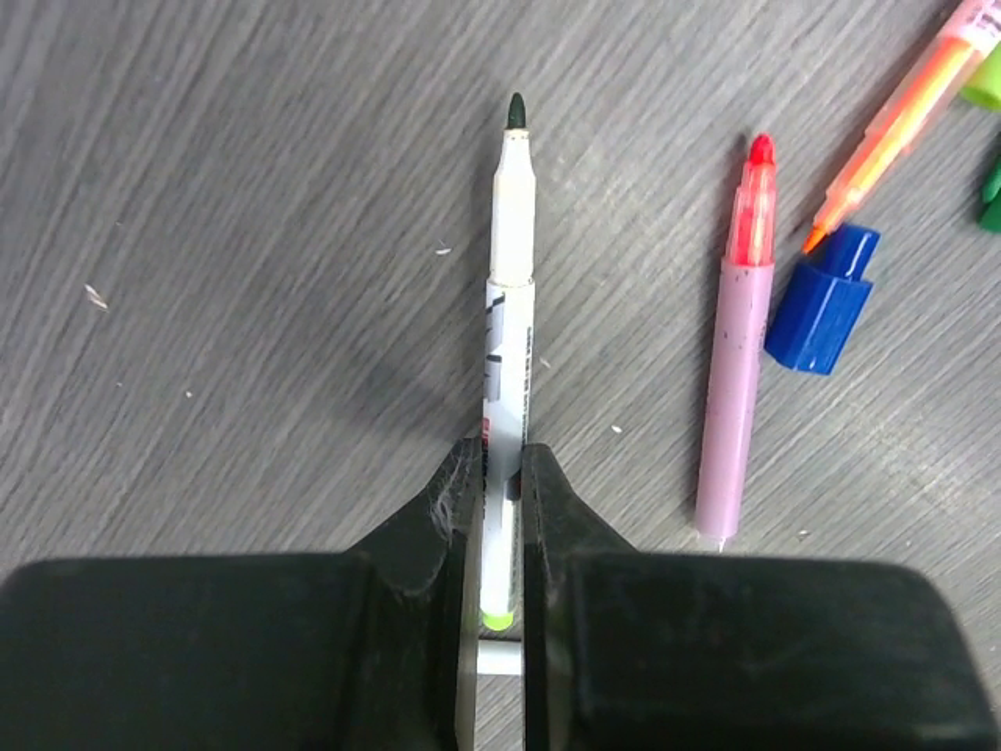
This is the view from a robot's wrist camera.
length (the little blue cap @ 825,298):
3 cm.
